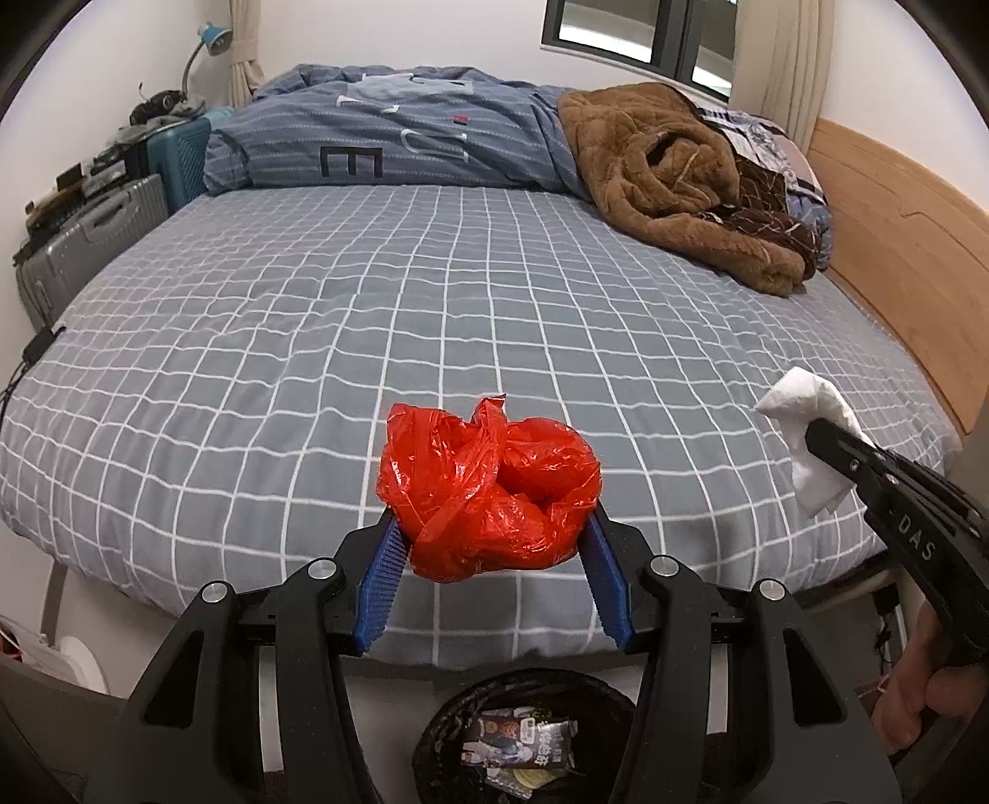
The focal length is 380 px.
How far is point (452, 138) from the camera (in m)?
0.692
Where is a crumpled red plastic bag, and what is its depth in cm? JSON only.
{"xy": [489, 489], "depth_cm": 9.3}
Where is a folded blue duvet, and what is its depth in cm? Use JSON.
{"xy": [396, 136], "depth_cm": 68.0}
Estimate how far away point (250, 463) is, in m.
0.228
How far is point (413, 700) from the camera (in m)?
0.499
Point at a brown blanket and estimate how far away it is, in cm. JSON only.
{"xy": [680, 180], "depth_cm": 63.8}
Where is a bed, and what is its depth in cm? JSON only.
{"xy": [433, 297], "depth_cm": 39.7}
